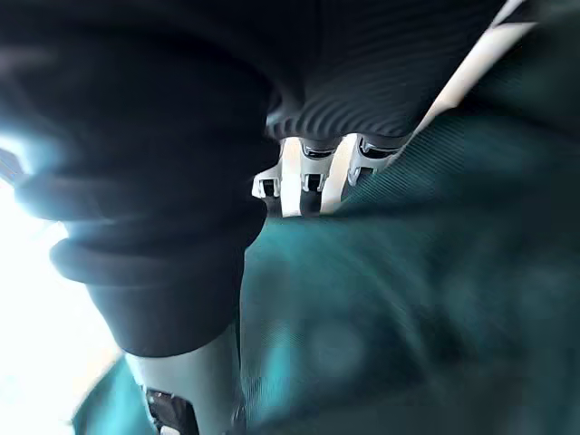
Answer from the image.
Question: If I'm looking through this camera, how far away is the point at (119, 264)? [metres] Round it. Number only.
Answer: 0.06

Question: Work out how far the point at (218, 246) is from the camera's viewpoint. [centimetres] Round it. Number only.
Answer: 6

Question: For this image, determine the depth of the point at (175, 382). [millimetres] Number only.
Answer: 71

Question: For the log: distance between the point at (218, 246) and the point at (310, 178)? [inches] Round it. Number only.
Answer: 3

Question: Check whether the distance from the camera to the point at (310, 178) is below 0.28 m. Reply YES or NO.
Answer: YES

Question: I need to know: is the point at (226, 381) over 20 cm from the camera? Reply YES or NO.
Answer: NO

